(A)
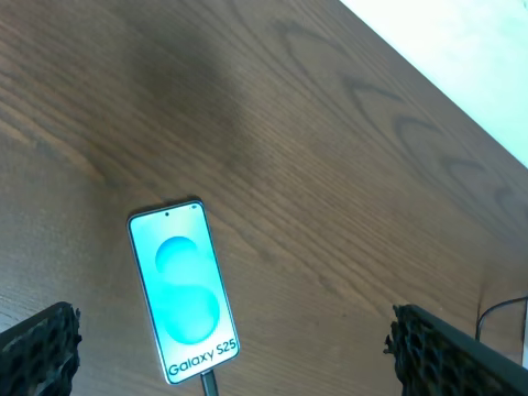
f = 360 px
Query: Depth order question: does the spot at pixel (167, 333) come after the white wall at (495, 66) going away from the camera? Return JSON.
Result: {"value": false}
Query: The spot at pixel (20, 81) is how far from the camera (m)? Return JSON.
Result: {"value_m": 0.266}
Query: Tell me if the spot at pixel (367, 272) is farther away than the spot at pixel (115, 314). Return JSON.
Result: {"value": true}
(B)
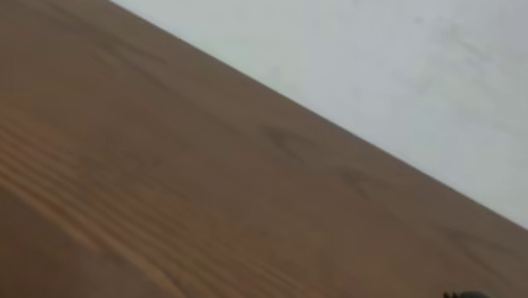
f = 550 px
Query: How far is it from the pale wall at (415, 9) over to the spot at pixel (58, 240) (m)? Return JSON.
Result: {"value_m": 0.431}
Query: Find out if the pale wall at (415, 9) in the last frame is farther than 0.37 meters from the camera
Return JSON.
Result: {"value": true}
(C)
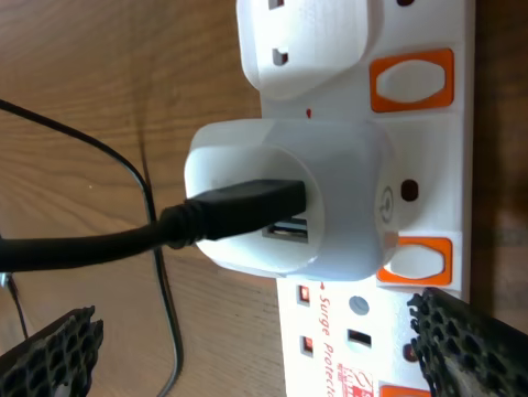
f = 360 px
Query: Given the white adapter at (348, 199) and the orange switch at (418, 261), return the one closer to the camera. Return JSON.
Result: {"value": "white adapter"}
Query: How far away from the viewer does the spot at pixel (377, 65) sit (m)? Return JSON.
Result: {"value_m": 0.107}
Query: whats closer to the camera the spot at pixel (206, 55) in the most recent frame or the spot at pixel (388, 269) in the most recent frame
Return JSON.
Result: {"value": "spot at pixel (388, 269) in the most recent frame"}
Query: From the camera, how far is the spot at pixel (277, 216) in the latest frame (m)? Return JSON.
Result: {"value_m": 0.080}
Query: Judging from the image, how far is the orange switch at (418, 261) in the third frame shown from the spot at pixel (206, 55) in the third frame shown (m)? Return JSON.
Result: {"value_m": 0.138}
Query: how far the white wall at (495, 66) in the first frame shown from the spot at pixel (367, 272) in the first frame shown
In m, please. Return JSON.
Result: {"value_m": 0.332}
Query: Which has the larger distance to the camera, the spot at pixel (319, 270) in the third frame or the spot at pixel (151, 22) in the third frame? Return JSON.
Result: {"value": "spot at pixel (151, 22) in the third frame"}
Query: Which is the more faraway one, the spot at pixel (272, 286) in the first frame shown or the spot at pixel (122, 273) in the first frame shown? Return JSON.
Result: {"value": "spot at pixel (272, 286) in the first frame shown"}
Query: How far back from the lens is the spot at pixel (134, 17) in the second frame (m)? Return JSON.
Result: {"value_m": 0.617}
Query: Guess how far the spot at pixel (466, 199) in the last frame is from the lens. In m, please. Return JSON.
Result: {"value_m": 0.112}
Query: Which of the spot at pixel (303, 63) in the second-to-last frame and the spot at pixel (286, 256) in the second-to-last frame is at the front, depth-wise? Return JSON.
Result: {"value": "spot at pixel (286, 256) in the second-to-last frame"}
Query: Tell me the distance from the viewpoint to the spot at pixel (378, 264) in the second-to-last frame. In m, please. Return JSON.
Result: {"value_m": 0.453}
